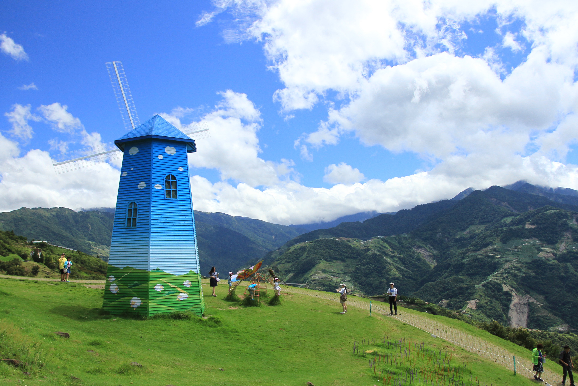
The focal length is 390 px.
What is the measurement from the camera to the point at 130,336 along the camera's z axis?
16.5 metres

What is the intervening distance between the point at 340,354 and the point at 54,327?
11.4 metres

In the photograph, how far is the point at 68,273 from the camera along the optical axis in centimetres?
2932

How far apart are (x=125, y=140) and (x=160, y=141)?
1958 mm

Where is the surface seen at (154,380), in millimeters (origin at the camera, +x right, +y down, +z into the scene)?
(-3719, 5231, 11073)

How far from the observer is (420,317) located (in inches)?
1006

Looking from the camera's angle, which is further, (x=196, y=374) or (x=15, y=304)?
(x=15, y=304)

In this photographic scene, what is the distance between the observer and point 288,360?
1625 cm

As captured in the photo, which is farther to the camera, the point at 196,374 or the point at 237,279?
the point at 237,279

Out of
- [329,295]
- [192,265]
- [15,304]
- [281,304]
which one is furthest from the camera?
[329,295]

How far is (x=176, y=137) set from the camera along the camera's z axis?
22.5 metres

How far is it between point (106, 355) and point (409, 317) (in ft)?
60.9

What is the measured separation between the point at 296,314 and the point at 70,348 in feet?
45.2

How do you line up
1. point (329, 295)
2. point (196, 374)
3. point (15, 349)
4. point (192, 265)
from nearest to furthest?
point (15, 349)
point (196, 374)
point (192, 265)
point (329, 295)

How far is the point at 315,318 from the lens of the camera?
75.3ft

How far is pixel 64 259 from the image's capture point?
27.8 metres

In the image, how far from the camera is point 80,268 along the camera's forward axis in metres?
43.0

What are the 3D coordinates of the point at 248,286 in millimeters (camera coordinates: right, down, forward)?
(-2697, 6436, 26879)

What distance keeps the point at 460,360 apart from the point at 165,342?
13465 millimetres

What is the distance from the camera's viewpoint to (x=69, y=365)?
34.7 feet

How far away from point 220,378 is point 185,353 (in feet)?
10.1

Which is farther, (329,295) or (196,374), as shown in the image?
(329,295)

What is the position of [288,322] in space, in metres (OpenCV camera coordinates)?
(0.02, 7.19, 21.68)
